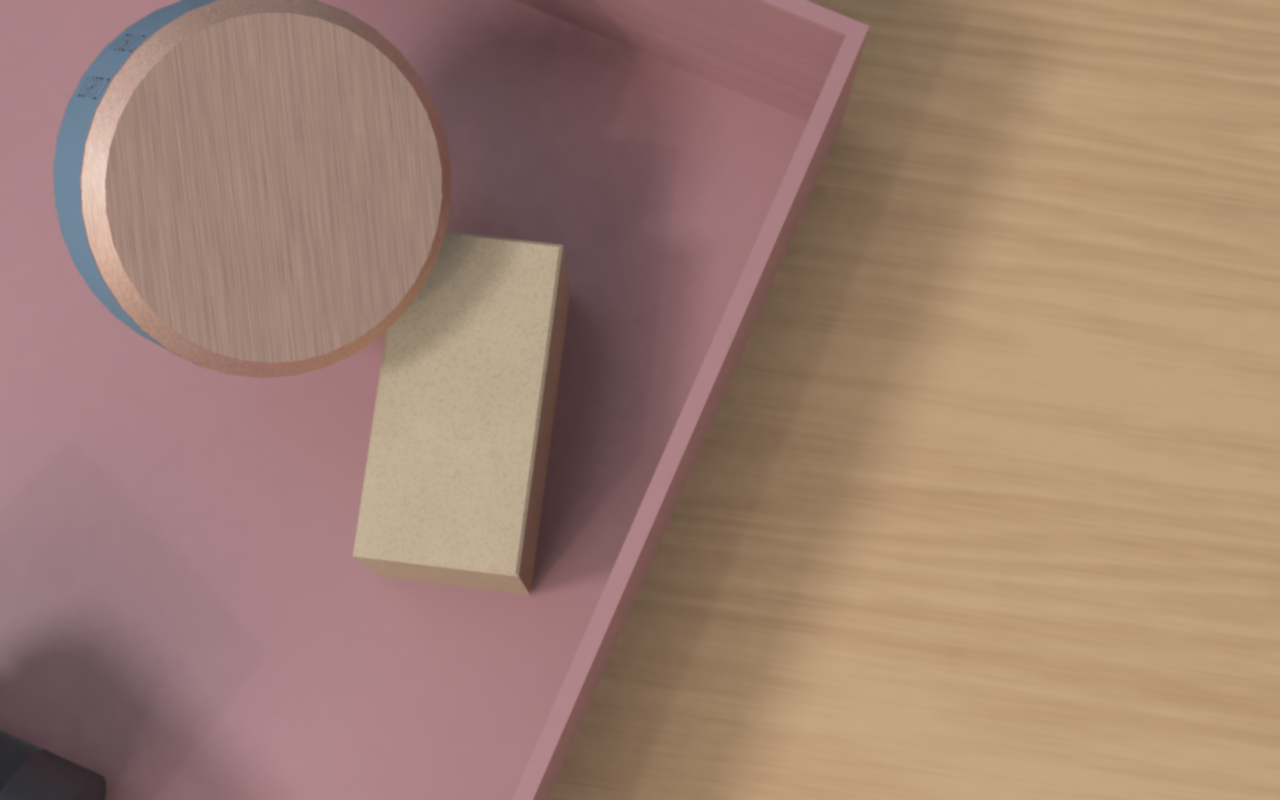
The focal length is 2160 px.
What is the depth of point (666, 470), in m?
0.489
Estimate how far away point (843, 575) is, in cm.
56.0
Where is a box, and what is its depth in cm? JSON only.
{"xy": [467, 418], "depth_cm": 51.3}
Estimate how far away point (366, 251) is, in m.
0.487
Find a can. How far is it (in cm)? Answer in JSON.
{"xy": [253, 183], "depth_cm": 47.2}
